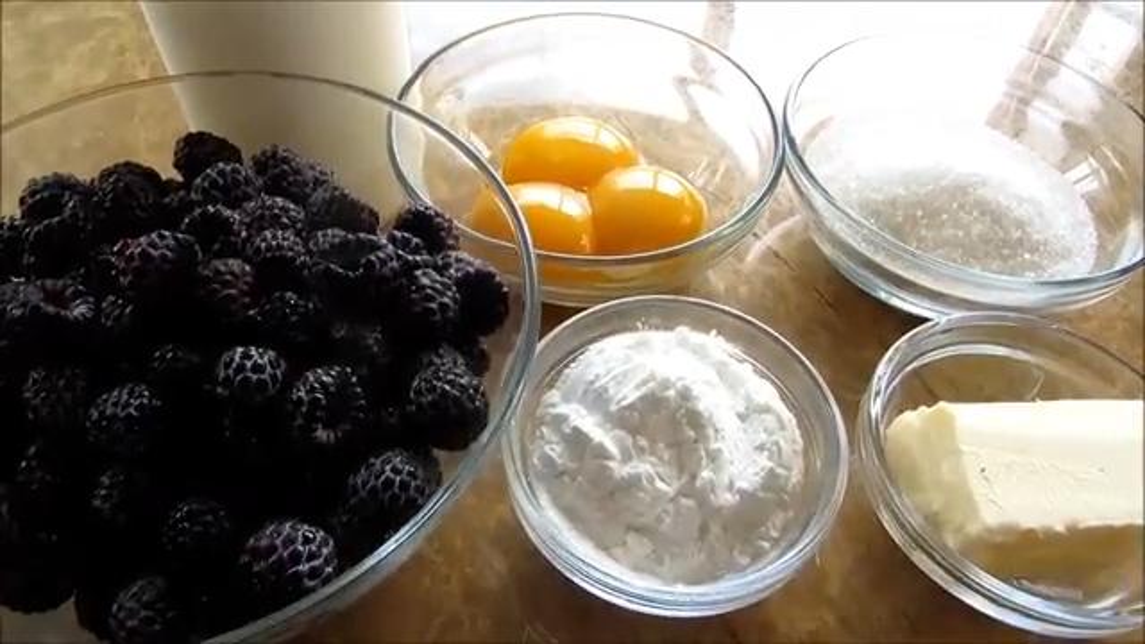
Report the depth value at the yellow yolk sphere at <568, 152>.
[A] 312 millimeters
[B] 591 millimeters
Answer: [B] 591 millimeters
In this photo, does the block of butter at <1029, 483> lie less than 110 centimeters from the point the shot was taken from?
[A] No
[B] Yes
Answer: [B] Yes
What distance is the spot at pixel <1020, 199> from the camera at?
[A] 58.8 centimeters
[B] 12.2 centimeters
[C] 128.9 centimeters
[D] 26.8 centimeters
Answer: [A] 58.8 centimeters
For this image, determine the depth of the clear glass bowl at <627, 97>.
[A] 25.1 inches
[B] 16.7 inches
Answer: [A] 25.1 inches
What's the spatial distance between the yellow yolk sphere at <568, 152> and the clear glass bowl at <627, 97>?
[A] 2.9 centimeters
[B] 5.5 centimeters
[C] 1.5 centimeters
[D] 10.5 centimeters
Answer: [B] 5.5 centimeters
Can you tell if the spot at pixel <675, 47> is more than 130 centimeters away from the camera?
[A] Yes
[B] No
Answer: [B] No
